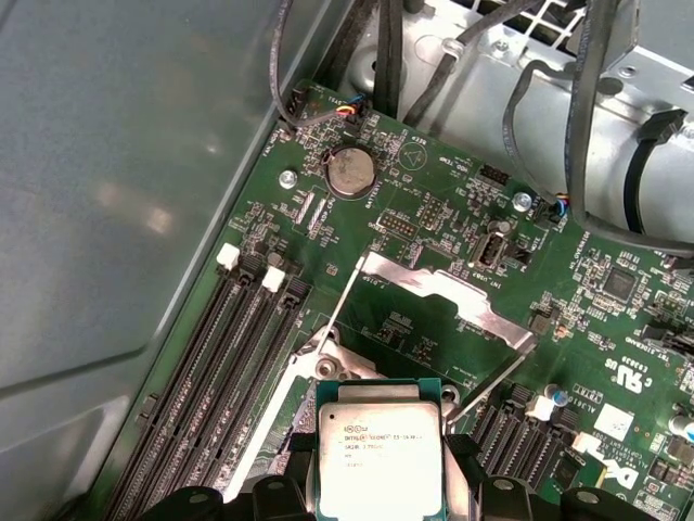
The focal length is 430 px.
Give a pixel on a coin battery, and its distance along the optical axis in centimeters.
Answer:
(349, 169), 18.1 centimeters

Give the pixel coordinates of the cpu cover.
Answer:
(454, 288)

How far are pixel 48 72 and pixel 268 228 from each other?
112 millimetres

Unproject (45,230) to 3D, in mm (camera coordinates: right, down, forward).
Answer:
(-68, -8, 95)

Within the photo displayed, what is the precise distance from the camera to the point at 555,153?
0.197 m

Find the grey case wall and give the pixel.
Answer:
[108,164]

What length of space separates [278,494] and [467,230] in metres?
0.127

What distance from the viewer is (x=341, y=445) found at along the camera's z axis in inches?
5.48

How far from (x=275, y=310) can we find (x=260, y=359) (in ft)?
0.071

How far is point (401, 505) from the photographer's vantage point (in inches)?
5.29

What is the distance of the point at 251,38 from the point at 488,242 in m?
0.114

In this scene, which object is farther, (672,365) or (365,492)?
(672,365)

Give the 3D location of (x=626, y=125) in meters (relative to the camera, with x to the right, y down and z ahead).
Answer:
(0.129, -0.065, 0.195)

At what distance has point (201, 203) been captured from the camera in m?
0.164

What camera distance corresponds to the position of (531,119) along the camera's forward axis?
0.651ft

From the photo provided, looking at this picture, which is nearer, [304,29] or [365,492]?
[365,492]

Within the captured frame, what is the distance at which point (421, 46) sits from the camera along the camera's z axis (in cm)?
20.6

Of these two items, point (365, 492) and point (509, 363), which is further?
point (509, 363)

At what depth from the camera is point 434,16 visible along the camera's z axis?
0.677ft

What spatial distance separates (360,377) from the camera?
0.577 feet
